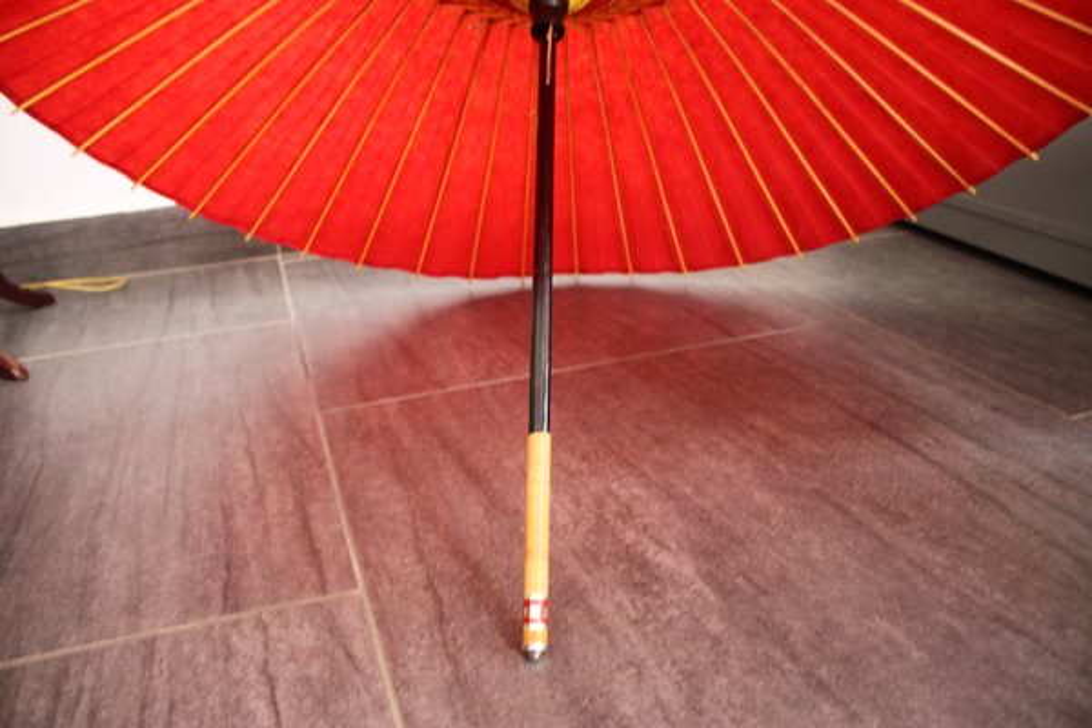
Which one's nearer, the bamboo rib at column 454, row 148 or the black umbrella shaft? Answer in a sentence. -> The nearer to the camera, of the bamboo rib at column 454, row 148 and the black umbrella shaft, is the black umbrella shaft.
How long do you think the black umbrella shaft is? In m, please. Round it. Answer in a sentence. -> Tip to tip, the black umbrella shaft measures about 0.4 m.
